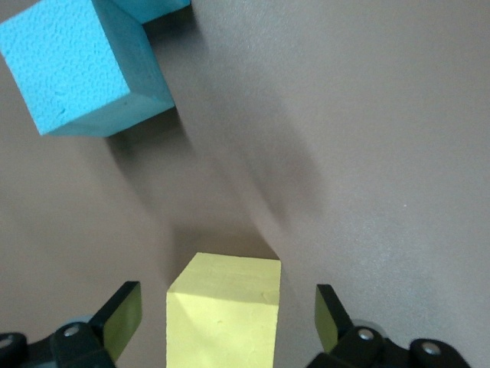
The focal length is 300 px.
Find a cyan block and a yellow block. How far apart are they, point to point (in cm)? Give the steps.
Cyan block: at (80, 59), depth ≈ 15.0 cm
Yellow block: at (223, 299), depth ≈ 16.2 cm
Offset in the image plane ≈ 14.5 cm
Depth offset = 16.2 − 15.0 = 1.2 cm
Total distance = √(offset in the image plane² + depth offset²) = √(14.5² + 1.2²) = 14.5 cm
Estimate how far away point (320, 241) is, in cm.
20.9
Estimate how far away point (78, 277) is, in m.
0.243
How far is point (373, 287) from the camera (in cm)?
20.9
